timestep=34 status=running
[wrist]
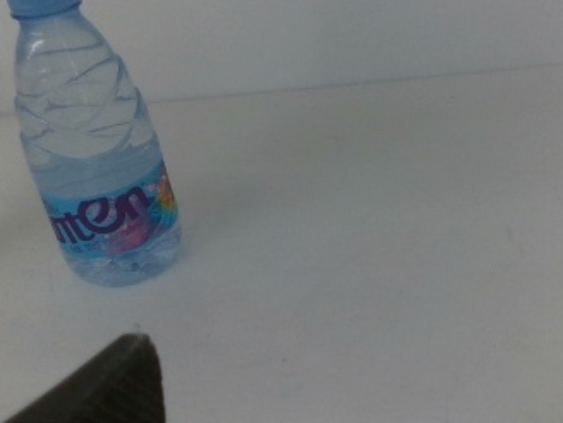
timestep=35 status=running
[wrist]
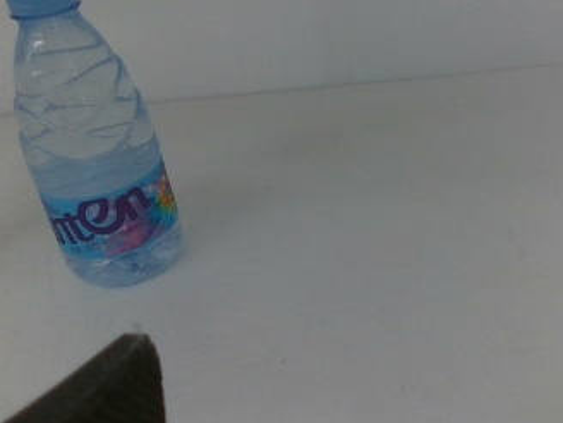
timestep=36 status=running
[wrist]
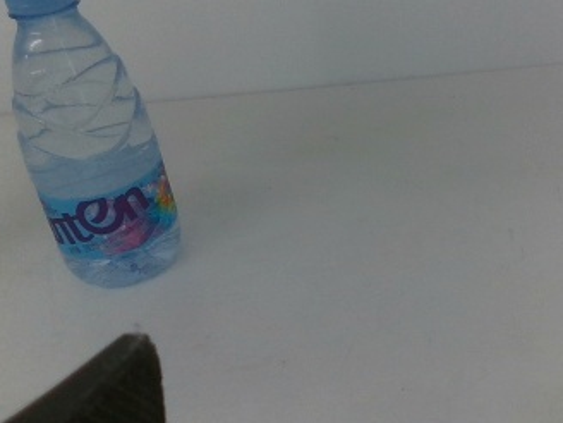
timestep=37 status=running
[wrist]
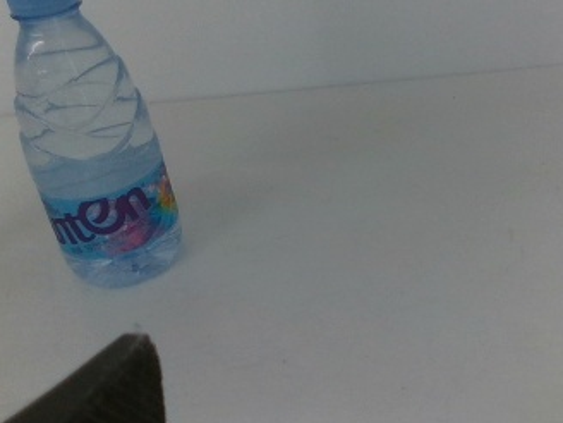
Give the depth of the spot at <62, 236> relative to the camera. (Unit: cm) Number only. 42.4
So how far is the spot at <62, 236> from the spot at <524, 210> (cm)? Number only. 25.7
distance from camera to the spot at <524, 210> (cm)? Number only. 43.9
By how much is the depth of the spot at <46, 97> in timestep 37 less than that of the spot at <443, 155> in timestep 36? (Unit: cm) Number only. 12.7
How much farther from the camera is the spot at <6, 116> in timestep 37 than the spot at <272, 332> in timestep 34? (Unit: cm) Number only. 29.5
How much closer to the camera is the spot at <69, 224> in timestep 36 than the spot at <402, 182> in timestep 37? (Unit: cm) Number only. 7.5
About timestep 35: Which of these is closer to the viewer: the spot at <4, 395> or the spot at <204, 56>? spot at <4, 395>
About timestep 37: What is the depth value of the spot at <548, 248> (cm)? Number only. 40.5
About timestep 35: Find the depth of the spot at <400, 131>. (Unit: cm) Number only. 55.0
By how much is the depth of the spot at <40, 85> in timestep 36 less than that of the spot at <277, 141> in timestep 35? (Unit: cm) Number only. 18.2
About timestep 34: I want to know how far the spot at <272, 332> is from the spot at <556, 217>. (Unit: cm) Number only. 17.6
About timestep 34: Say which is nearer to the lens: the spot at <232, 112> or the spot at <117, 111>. spot at <117, 111>
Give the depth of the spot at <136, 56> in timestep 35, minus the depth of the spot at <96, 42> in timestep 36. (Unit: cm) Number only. 24.6
